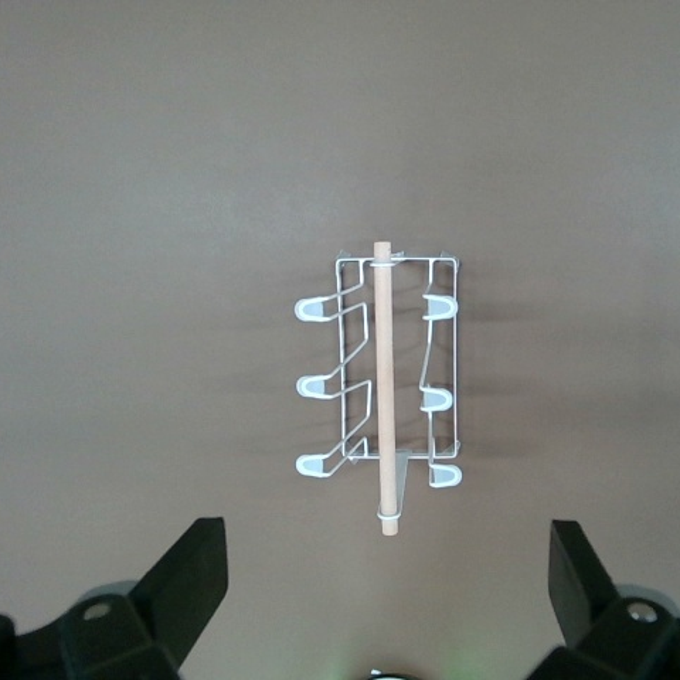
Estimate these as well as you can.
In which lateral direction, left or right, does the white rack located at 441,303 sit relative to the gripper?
right
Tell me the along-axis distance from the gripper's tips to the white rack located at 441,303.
approx. 301 mm
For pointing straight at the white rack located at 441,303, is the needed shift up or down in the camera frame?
up
